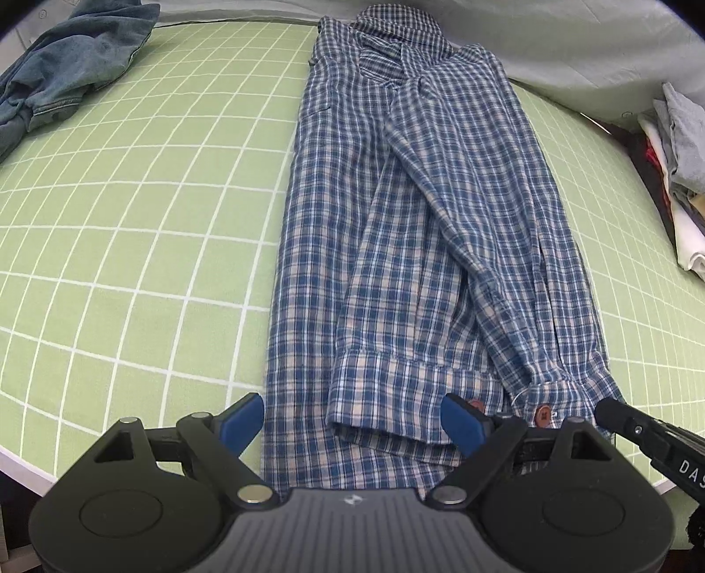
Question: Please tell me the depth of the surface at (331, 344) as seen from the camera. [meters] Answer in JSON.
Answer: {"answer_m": 0.187}

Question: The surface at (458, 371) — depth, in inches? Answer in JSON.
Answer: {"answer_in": 7.1}

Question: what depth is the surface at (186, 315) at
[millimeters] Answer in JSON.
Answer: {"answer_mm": 185}

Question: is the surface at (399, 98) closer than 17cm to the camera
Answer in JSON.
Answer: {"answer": false}

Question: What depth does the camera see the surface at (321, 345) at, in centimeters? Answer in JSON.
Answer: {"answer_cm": 18.3}

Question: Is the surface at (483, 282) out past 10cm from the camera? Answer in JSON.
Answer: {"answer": true}

